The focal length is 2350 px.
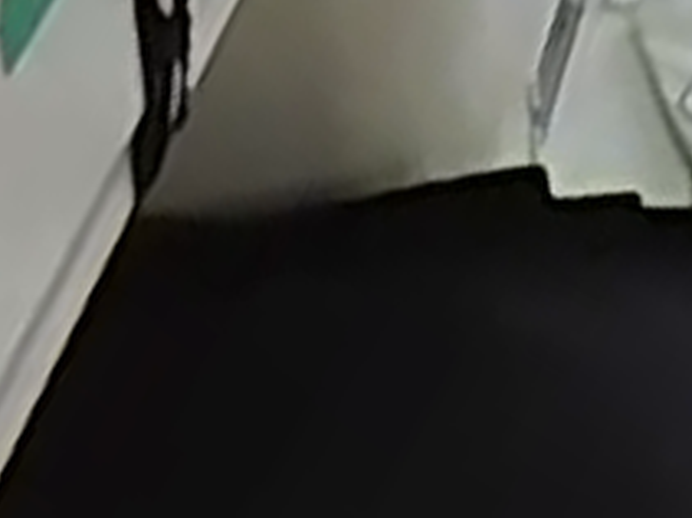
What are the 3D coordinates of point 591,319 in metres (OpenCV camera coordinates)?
(0.035, 0.009, 0.338)

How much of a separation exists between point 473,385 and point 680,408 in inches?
1.18

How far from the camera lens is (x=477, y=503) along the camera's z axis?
1.059 feet

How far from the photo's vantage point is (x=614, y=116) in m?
0.466

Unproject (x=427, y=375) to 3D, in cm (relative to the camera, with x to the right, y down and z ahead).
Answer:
(1.1, 1.6, 32.8)

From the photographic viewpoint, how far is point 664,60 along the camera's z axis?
0.468 metres

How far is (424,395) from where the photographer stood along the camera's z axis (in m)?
0.328

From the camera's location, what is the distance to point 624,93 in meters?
0.469

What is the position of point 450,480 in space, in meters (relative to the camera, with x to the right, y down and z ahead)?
(0.015, 0.031, 0.325)

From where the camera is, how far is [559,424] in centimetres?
32.7

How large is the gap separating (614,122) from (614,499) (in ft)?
0.505

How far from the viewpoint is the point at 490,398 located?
328mm

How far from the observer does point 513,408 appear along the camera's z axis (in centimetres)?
32.7

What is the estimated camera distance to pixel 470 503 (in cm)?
32.3

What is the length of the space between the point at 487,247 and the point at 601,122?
13.2cm

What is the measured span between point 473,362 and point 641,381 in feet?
0.079
